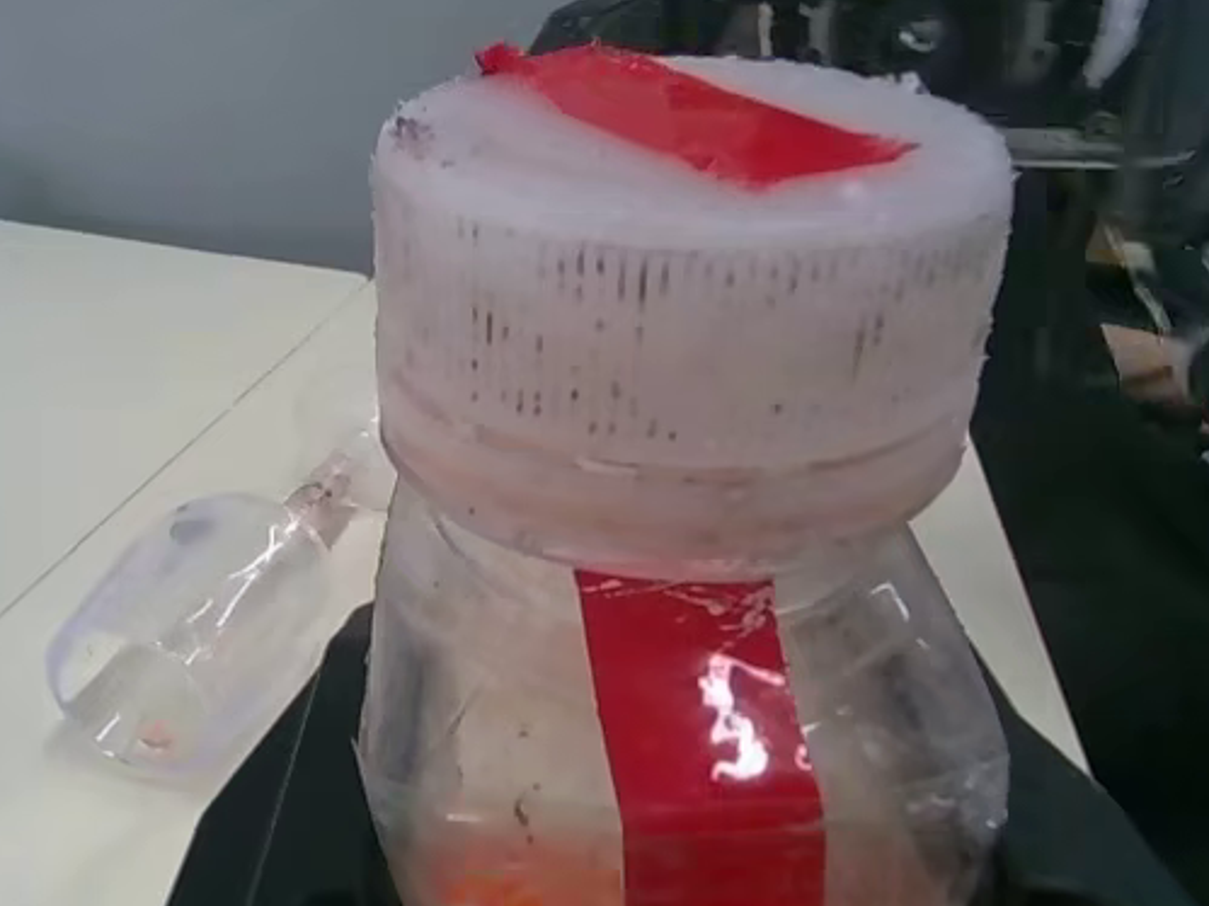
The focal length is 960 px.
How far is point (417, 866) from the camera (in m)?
0.061
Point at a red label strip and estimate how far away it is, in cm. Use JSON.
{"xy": [706, 882], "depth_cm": 5.8}
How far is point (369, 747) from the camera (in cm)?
6.6
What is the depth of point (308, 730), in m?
0.068
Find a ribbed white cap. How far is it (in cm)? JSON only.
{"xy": [648, 362], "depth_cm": 5.4}
